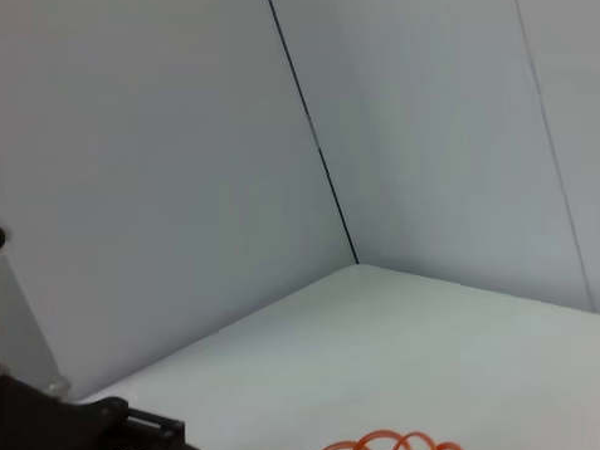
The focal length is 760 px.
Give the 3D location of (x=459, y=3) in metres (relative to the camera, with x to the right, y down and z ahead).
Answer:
(0.141, -0.196, 0.677)

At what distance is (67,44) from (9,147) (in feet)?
0.43

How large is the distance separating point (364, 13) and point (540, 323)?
36.7 centimetres

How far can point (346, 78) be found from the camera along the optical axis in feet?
2.88

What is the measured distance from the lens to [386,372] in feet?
2.20

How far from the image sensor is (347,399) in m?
0.65

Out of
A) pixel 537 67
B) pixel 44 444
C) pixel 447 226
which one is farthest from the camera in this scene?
pixel 447 226

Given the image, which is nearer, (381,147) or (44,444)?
(44,444)

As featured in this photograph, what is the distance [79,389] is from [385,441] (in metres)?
0.45

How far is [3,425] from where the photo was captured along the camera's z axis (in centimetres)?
40.3

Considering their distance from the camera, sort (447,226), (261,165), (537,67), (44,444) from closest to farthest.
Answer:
1. (44,444)
2. (537,67)
3. (447,226)
4. (261,165)

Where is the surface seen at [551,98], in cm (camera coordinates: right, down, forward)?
(20.6, -10.3, 62.7)

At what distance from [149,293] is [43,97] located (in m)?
0.25

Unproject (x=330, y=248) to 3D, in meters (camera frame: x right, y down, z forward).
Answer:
(0.040, 0.031, 1.015)

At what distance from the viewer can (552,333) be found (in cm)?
64.0

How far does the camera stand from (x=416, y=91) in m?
0.78

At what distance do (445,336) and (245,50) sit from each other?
44.7 cm

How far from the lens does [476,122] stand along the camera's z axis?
0.72 metres

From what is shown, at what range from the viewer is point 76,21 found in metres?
0.85

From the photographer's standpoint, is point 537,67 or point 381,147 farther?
point 381,147

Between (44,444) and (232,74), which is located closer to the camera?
(44,444)

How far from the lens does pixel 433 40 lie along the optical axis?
28.58 inches

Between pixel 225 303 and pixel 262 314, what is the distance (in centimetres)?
5.1
